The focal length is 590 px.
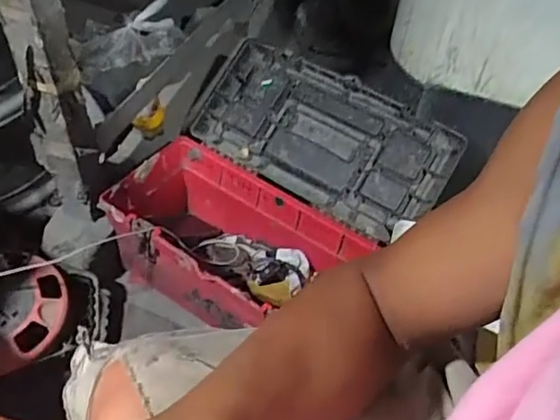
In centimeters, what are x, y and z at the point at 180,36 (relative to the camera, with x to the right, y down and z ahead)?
(-18.4, -32.3, 109.1)

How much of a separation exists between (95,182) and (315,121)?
0.381 m

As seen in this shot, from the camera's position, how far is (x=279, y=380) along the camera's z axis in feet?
1.052

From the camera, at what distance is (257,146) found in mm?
971

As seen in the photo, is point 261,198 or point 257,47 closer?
point 261,198

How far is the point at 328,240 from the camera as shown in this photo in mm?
908

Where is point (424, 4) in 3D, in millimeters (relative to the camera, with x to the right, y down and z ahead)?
(199, -284, 812)

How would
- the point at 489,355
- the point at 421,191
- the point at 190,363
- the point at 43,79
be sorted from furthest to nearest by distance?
1. the point at 421,191
2. the point at 43,79
3. the point at 489,355
4. the point at 190,363

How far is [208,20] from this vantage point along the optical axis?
124.3 centimetres

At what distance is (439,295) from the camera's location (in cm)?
37.8

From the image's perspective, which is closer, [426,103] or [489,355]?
[489,355]

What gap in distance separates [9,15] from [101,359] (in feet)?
1.410

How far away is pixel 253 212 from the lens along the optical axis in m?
0.956

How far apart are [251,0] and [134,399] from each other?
1.202 metres

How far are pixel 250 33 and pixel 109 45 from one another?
54.8 centimetres

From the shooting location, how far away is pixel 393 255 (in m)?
0.409

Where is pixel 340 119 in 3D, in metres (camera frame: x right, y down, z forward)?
(0.098, -0.146, 0.952)

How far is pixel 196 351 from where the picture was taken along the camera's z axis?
0.387 metres

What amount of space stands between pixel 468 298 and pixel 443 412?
0.115m

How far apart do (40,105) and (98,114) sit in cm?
17.3

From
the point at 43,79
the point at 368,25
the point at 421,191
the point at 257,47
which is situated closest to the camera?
the point at 43,79

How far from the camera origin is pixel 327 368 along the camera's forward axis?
0.343 metres

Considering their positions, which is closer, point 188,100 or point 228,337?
point 228,337
